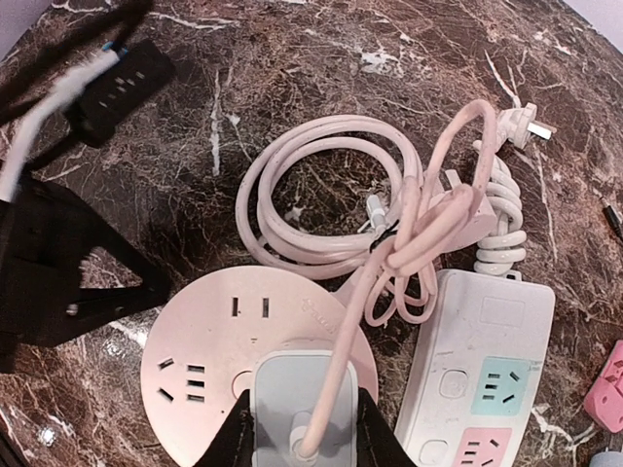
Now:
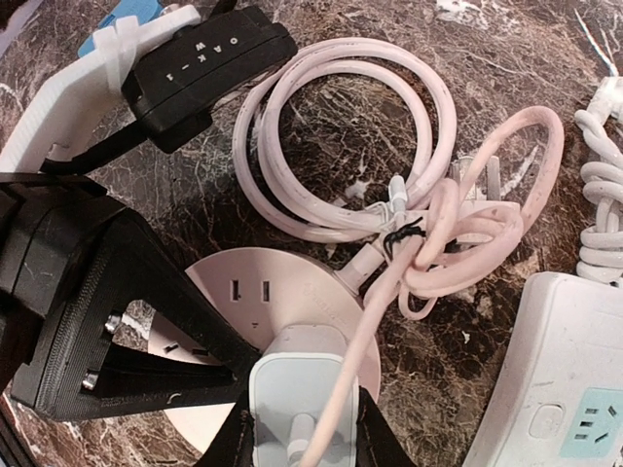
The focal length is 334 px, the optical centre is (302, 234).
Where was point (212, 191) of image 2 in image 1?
[183, 218]
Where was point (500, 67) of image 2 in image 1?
[411, 109]
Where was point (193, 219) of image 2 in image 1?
[168, 241]
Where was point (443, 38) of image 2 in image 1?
[364, 88]
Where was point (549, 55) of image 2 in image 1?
[456, 95]
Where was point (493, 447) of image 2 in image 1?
[412, 405]
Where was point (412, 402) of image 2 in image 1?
hidden
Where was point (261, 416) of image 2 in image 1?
moved
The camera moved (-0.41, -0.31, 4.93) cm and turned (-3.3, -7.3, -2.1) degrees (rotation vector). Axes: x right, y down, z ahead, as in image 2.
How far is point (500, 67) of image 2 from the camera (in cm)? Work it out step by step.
Match in image 1: (411, 109)
Lens distortion: too large to triangulate
Depth by eye ≈ 14.3 cm
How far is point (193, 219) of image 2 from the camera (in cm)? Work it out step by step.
Match in image 1: (168, 241)
Lens distortion: too large to triangulate
Depth by eye ≈ 16.5 cm
